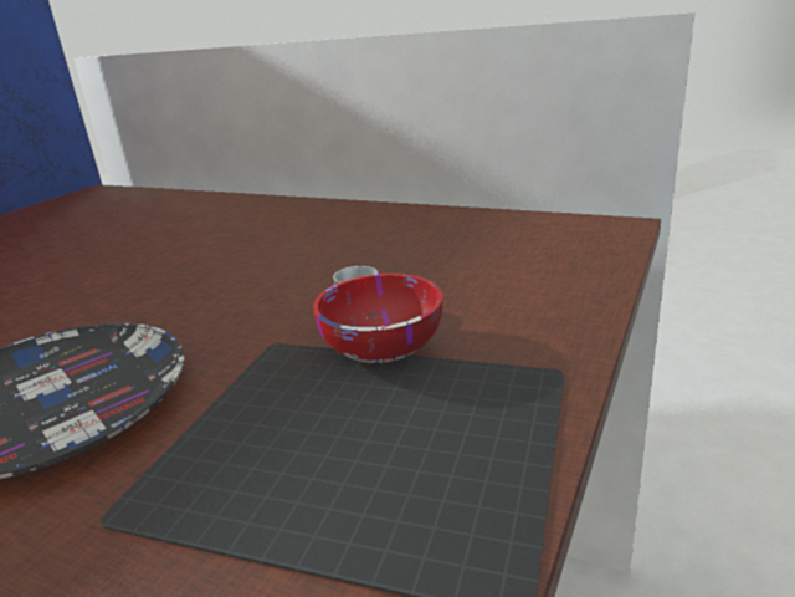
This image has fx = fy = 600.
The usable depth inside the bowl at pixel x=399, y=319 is 4.9 centimeters.
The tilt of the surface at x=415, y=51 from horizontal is 90 degrees.
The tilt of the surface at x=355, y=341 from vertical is 7 degrees.
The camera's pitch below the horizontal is 25 degrees.
